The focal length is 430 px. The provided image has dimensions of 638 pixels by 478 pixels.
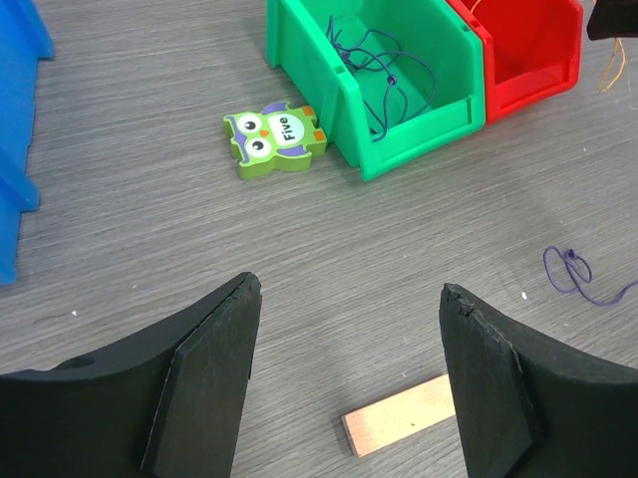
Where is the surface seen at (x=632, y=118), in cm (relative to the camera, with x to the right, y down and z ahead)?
(31.9, -12.4, 40.8)

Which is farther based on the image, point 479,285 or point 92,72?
point 92,72

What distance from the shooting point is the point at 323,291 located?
0.298m

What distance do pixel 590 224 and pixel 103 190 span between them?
1.259 ft

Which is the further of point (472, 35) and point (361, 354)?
point (472, 35)

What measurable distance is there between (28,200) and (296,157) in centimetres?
17.5

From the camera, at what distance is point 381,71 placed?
388 mm

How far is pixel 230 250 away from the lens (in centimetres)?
30.4

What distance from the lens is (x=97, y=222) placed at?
0.303m

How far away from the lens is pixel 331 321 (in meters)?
0.290

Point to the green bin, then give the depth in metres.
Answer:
[404,149], 0.314 metres

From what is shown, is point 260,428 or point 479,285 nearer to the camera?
point 260,428

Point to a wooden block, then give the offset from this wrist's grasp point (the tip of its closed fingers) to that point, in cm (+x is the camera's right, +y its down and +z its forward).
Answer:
(399, 416), offset (3.8, 8.8, 10.6)

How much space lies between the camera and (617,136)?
395mm

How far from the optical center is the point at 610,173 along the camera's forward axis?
1.224 feet

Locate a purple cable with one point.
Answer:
[623, 294]

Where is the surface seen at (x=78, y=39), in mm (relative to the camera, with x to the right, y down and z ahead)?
(-196, -164, 369)

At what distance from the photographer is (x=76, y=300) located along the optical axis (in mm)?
280

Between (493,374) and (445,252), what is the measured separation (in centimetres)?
24.0

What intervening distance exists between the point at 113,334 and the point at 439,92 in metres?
0.304
